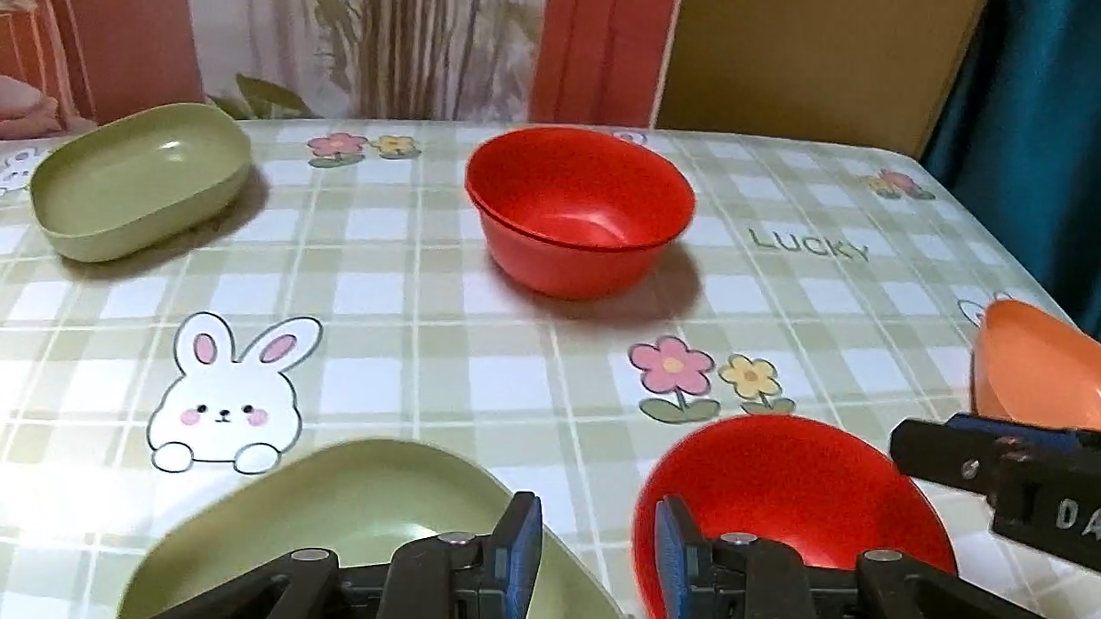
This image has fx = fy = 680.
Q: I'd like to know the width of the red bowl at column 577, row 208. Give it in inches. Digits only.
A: 4.0
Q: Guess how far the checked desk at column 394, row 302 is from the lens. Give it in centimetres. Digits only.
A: 31.4
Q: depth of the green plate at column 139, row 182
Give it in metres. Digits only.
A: 0.343
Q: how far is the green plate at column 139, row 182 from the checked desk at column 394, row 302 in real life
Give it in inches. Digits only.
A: 8.1
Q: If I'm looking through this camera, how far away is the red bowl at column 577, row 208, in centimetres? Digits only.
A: 37.0
